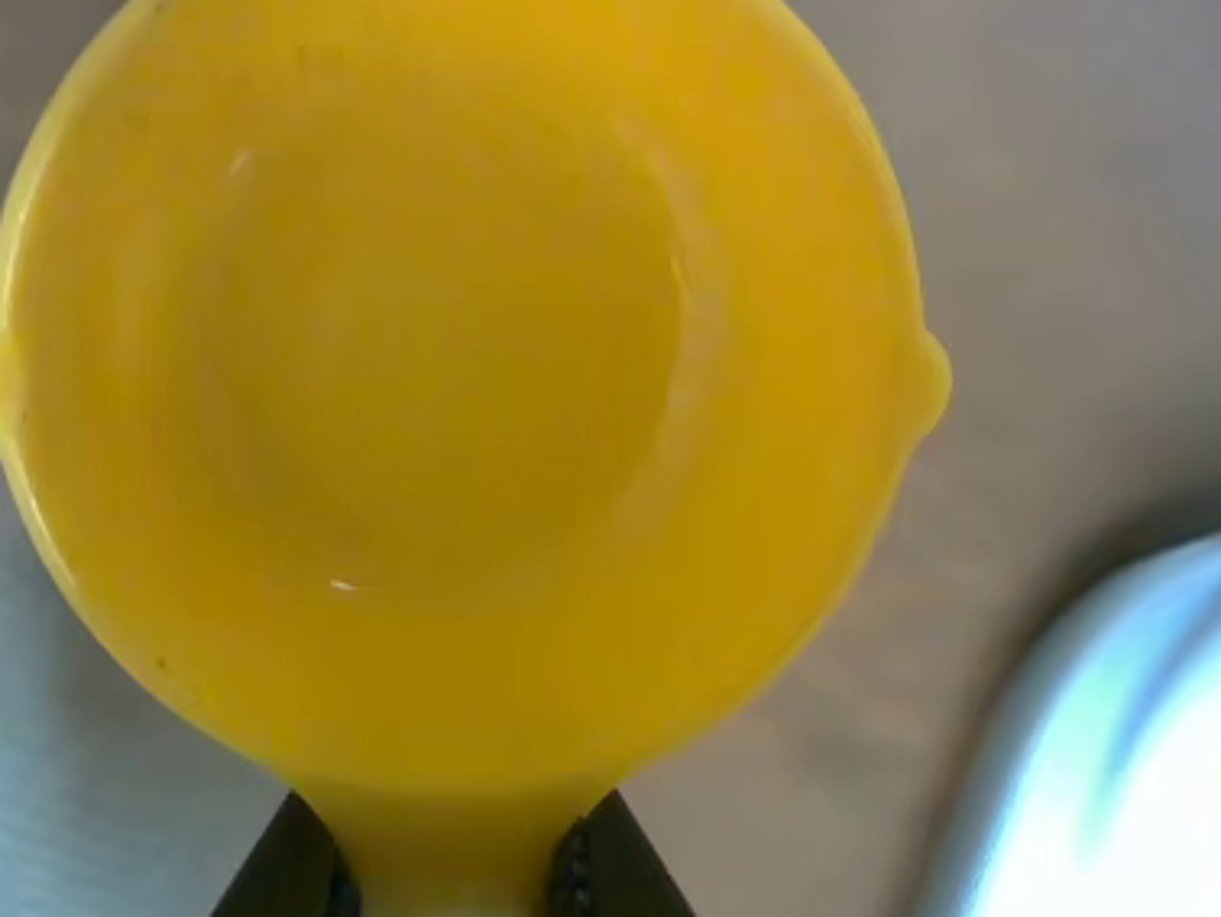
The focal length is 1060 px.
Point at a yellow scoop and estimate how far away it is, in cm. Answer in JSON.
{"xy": [455, 377], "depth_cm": 9.7}
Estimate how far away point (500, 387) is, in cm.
9.7
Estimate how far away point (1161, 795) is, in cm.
18.7
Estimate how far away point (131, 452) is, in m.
0.085
